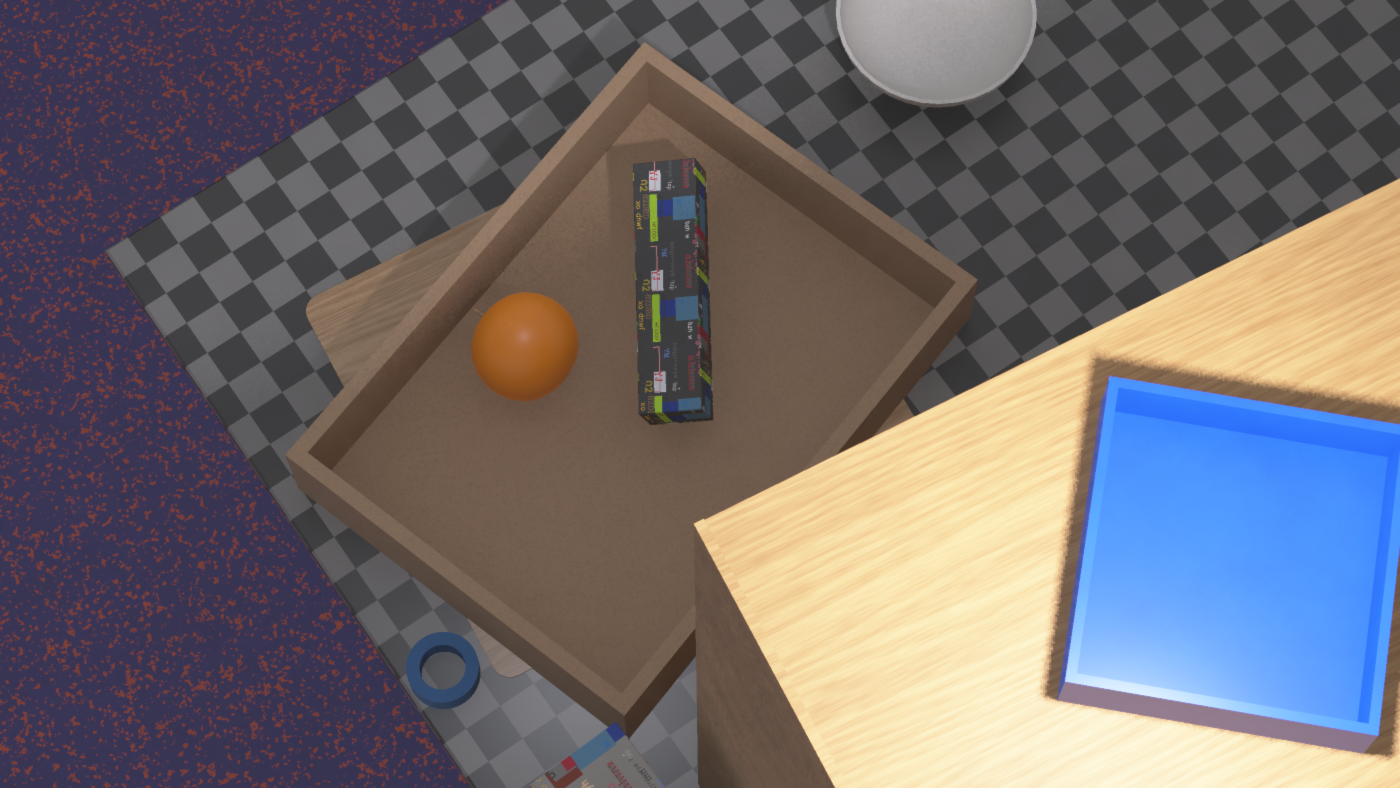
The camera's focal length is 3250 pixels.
The distance separating the tray at column 1236, row 566 and the point at column 311, row 490 is roughly 0.83 m.
The distance separating the box at column 672, row 292 and the point at column 673, row 207 is roughly 0.06 m.
The distance separating the point at column 1389, row 176 and the point at column 1157, row 351 is roughly 0.76 m.
The distance separating the point at column 693, row 448 and the point at column 1189, row 313 is roughly 0.67 m.
The z-distance from the camera to the box at column 672, row 292 is 2.30 m.
The scene depth at the point at column 693, row 448 is 2.32 m.
